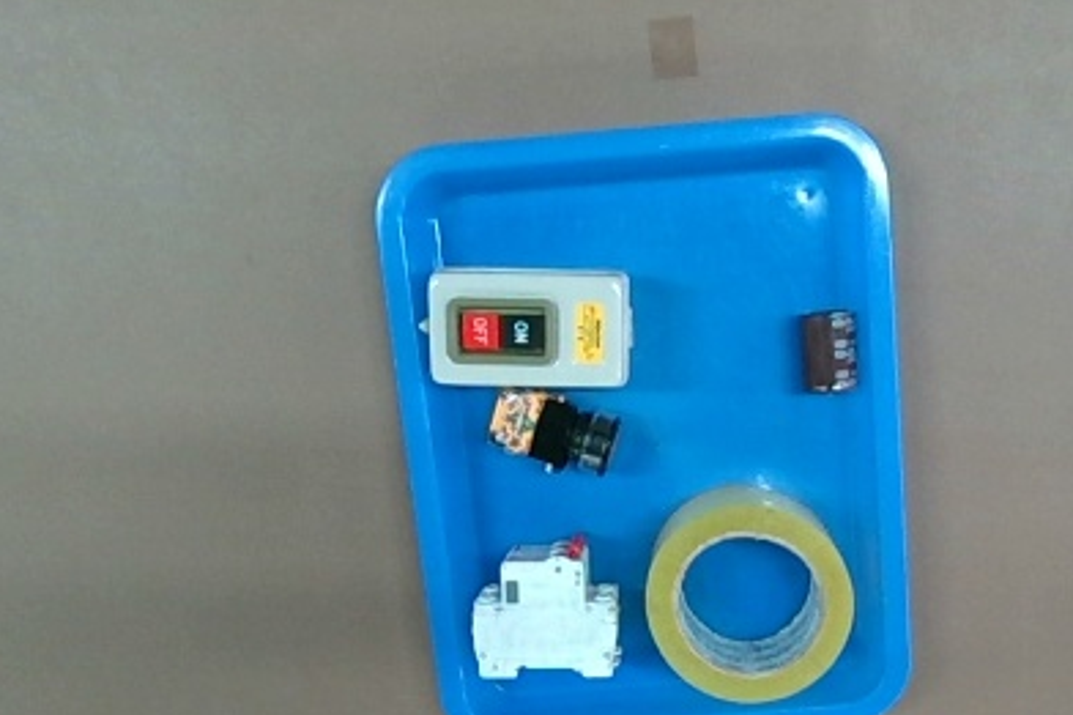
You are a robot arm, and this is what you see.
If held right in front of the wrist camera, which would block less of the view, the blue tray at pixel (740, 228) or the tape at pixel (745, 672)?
The tape.
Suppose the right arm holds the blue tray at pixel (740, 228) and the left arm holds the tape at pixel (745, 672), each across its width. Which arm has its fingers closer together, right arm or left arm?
Left arm.
